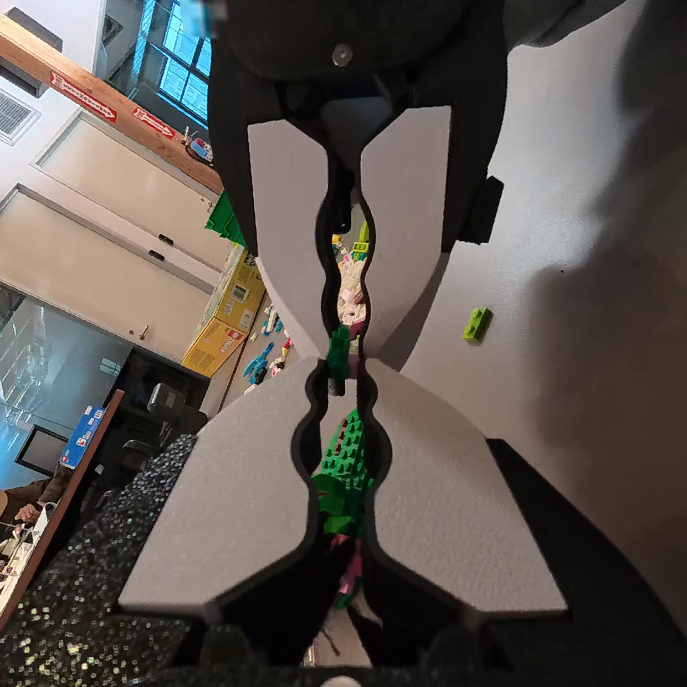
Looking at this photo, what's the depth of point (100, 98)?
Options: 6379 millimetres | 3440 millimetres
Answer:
3440 millimetres
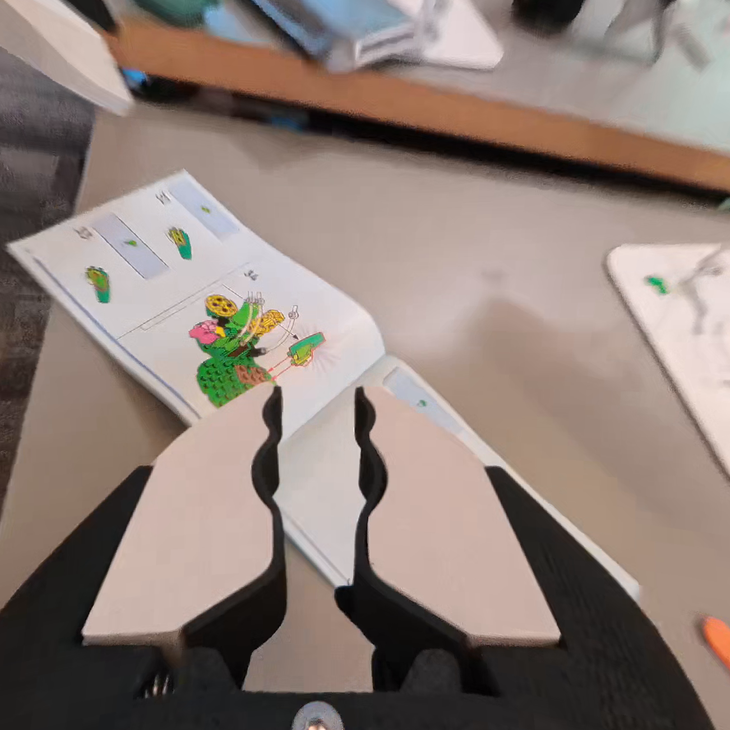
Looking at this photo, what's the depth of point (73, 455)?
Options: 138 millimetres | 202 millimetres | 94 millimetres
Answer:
202 millimetres
